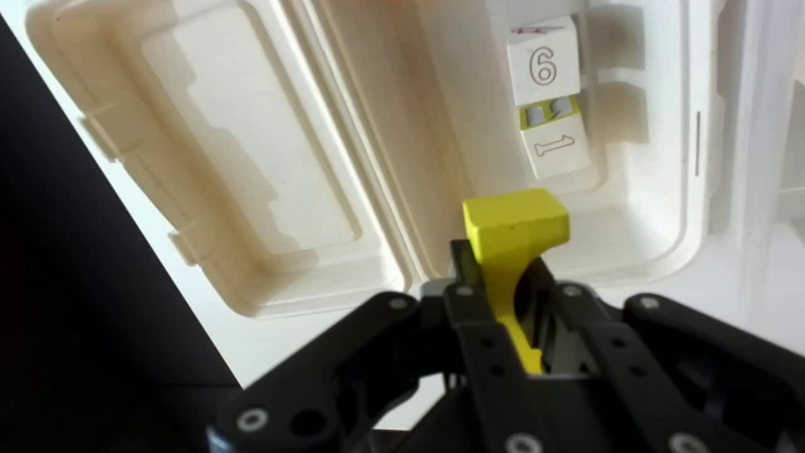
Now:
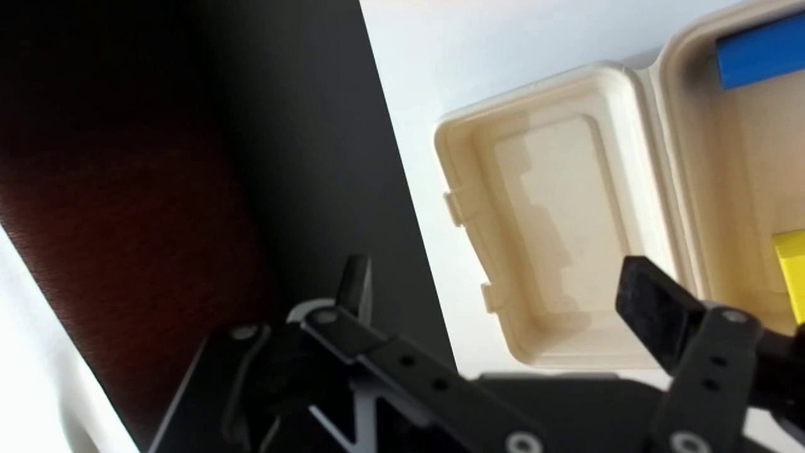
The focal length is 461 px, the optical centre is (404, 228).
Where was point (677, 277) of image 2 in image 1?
[369, 203]
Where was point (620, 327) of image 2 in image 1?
[342, 262]
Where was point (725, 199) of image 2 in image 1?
[419, 109]
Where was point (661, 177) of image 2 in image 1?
[326, 84]
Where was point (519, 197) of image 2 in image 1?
[195, 117]
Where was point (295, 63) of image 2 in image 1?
out of view
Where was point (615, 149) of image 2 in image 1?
[286, 48]
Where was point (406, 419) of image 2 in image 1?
on the gripper
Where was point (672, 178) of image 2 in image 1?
[338, 84]
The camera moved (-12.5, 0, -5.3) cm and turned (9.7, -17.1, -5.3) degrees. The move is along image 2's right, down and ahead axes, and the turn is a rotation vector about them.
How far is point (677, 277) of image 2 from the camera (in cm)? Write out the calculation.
Match in image 1: (369, 203)
Lens distortion: small
With the camera's turn undone = (369, 203) rotated by (-9.7, 17.1, 5.3) degrees = (508, 285)
Parallax in x = 508 - 677 = -169 px
Pixels from centre = 508 - 404 = 104 px
Depth = (focal length * move right - pixels from centre * move ahead) / parallax = (461 * (-12.5) - 104 * (-5.3)) / (-169) = (-5762.5 - (-551.2)) / (-169) = -5211.3 / (-169) = 30.8 cm
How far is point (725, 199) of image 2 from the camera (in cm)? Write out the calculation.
Match in image 1: (419, 109)
Lens distortion: small
With the camera's turn undone = (419, 109) rotated by (-9.7, 17.1, 5.3) degrees = (568, 194)
Parallax in x = 568 - 725 = -157 px
Pixels from centre = 568 - 404 = 164 px
Depth = (focal length * move right - pixels from centre * move ahead) / parallax = (461 * (-12.5) - 164 * (-5.3)) / (-157) = (-5762.5 - (-869.2)) / (-157) = -4893.3 / (-157) = 31.2 cm
